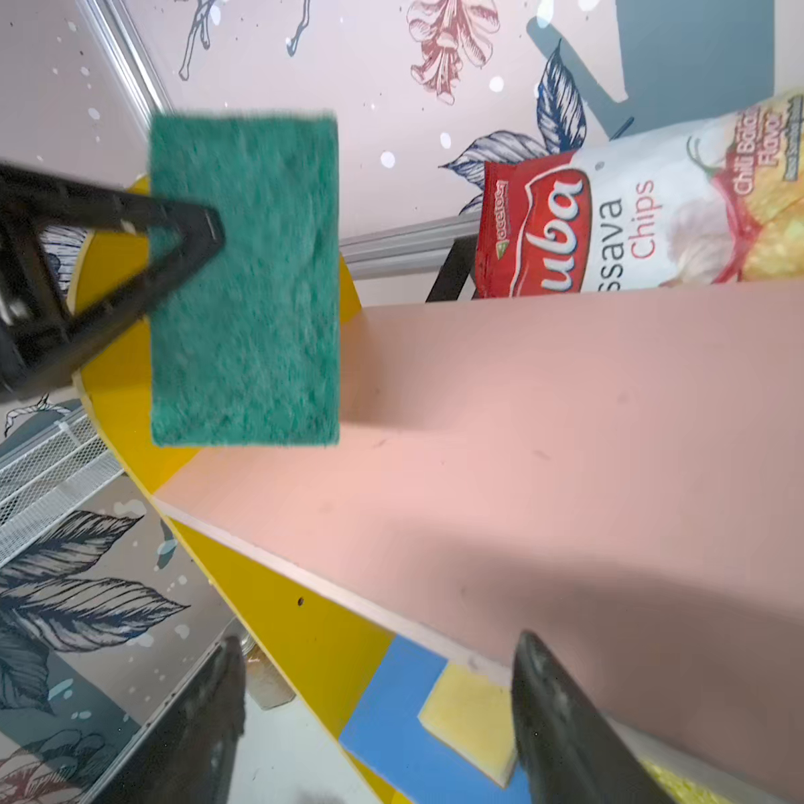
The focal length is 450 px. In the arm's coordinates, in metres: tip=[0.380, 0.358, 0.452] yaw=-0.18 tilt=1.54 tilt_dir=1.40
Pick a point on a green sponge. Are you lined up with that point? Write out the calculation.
Green sponge: at (244, 339)
Where the gripper would land, going straight down: (413, 739)
Offset right in the picture ≈ -0.038 m
Offset up in the picture ≈ 0.097 m
Picture right, in the arm's axes = (cos(yaw), sin(yaw)) = (cos(-0.18), sin(-0.18)) = (0.984, -0.179)
Picture up, in the arm's axes = (-sin(yaw), cos(yaw)) = (0.179, 0.984)
Move = offset right × picture right + offset up × picture up = -0.038 × (0.984, -0.179) + 0.097 × (0.179, 0.984) = (-0.020, 0.102) m
New position = tip + move = (0.380, 0.358) + (-0.020, 0.102) = (0.360, 0.460) m
Length of the move = √((-0.020)² + 0.102²) = 0.104 m
Lined up (within 0.02 m)? 0.104 ≥ 0.02, so no
